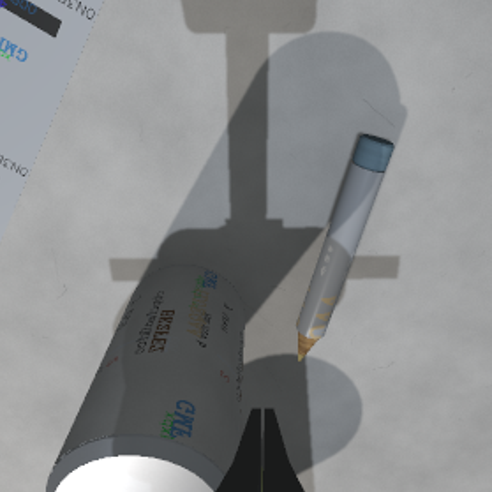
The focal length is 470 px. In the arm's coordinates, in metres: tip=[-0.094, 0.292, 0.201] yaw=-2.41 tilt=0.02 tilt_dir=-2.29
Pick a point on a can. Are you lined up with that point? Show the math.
Can: pixel (156, 422)
Where the gripper would land: (262, 234)
Offset right in the picture ≈ -0.035 m
Offset up in the picture ≈ -0.017 m
Picture right, in the arm's axes = (cos(yaw), sin(yaw)) = (cos(-2.41), sin(-2.41)) = (-0.744, -0.668)
Picture up, in the arm's axes = (-sin(yaw), cos(yaw)) = (0.668, -0.744)
Move = offset right * picture right + offset up * picture up = -0.035 * (-0.744, -0.668) + (-0.017) * (0.668, -0.744) = (0.015, 0.036) m
Goal = tip + move = (-0.094, 0.292) + (0.015, 0.036) = (-0.079, 0.328) m
Distance to move = sqrt(0.015^2 + 0.036^2) = 0.039 m
Lined up (within 0.02 m)? 0.039 >= 0.02, so no
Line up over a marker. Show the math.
Marker: pixel (342, 238)
Where the gripper would land: (262, 234)
Offset right in the picture ≈ 0.041 m
Offset up in the picture ≈ 0.005 m
Picture right, in the arm's axes = (cos(yaw), sin(yaw)) = (cos(-2.41), sin(-2.41)) = (-0.744, -0.668)
Picture up, in the arm's axes = (-sin(yaw), cos(yaw)) = (0.668, -0.744)
Move = offset right * picture right + offset up * picture up = 0.041 * (-0.744, -0.668) + 0.005 * (0.668, -0.744) = (-0.027, -0.031) m
Goal = tip + move = (-0.094, 0.292) + (-0.027, -0.031) = (-0.121, 0.261) m
Distance to move = sqrt((-0.027)^2 + (-0.031)^2) = 0.041 m
Lined up to begin with (within 0.02 m)? 0.041 >= 0.02, so no
